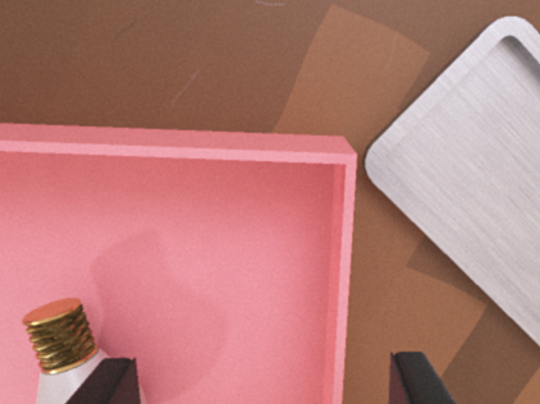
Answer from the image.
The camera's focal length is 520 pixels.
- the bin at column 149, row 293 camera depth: 10.3 inches
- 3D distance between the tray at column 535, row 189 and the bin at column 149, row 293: 7.7 inches
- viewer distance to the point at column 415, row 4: 9.0 inches
